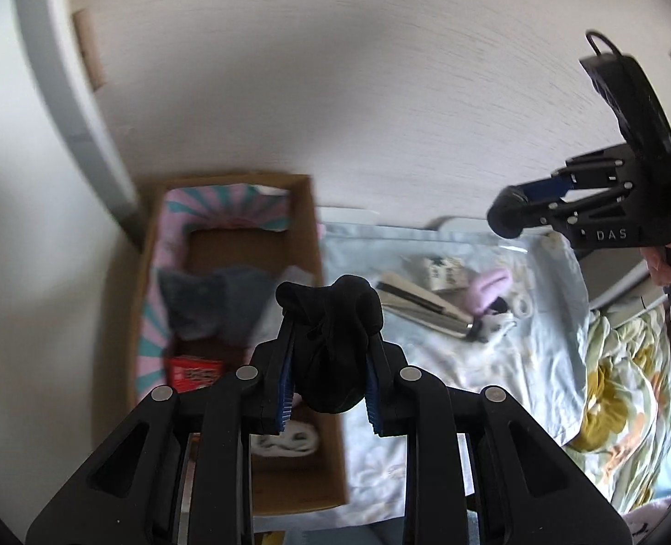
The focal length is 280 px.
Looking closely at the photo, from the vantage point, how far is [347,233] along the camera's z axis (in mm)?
358

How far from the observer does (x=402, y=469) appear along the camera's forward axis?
9.52 inches

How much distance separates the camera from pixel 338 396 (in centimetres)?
9.5

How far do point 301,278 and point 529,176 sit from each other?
28.4cm

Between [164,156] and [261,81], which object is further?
[164,156]

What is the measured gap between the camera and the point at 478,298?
330 mm

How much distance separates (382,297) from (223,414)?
27.6 centimetres

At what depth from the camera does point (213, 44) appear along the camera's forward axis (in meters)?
0.162

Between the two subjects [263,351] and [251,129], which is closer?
[263,351]

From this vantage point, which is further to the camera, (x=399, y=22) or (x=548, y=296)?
(x=548, y=296)

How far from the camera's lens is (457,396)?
2.81 inches

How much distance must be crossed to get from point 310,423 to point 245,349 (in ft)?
0.329

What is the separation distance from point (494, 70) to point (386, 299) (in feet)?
0.875

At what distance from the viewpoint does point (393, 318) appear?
1.045 ft

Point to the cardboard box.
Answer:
[301, 487]

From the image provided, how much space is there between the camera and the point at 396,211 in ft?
1.131

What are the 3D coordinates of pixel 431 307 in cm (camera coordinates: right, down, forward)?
(11.2, 4.1, 31.6)

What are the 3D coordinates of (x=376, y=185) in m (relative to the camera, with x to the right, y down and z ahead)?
(0.047, -0.098, 0.309)
